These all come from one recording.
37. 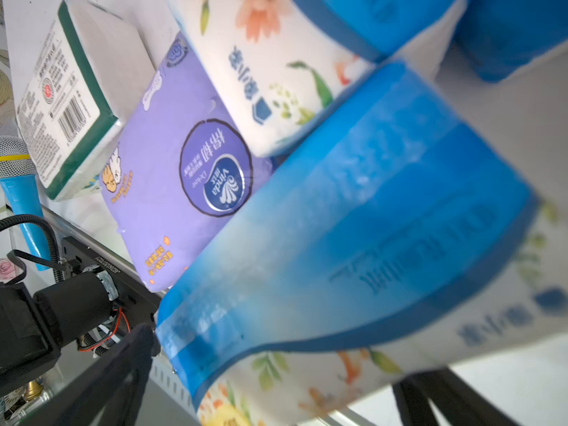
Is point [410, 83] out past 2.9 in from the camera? no
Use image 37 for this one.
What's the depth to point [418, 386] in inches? 3.2 in
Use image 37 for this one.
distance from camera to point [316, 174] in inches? 2.6 in
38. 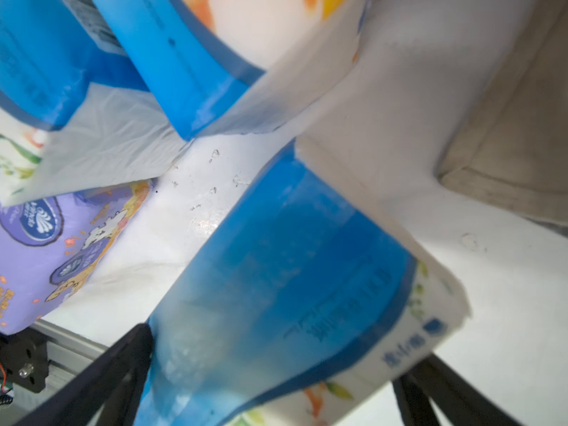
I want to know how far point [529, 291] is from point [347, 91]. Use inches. 5.9 in
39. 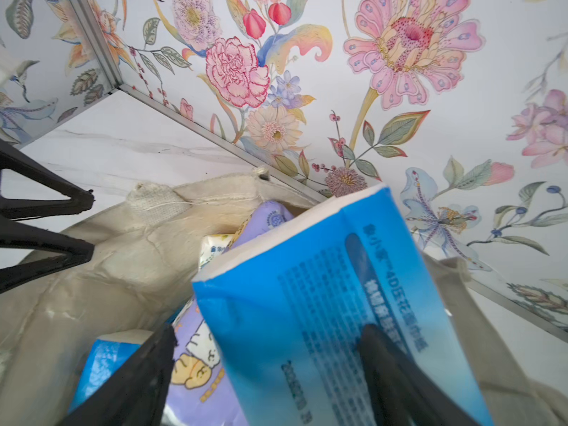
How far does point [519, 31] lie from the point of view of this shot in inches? 10.0 in
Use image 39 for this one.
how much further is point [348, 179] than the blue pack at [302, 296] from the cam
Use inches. 16.0 in
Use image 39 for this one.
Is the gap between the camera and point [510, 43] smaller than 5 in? no
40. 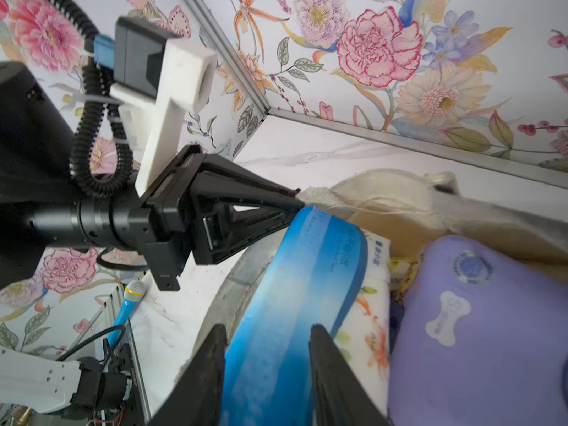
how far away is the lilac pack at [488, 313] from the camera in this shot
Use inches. 4.4 in
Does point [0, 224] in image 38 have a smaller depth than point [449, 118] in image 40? yes
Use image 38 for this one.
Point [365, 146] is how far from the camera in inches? 5.5 in
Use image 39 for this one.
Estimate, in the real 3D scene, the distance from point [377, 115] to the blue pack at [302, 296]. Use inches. 14.5 in
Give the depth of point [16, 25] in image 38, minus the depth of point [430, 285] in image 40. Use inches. -2.6 in
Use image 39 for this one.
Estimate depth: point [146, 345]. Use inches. 3.2 in
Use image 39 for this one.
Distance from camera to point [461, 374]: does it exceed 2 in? yes
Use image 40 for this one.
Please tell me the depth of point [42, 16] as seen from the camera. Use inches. 17.1 in
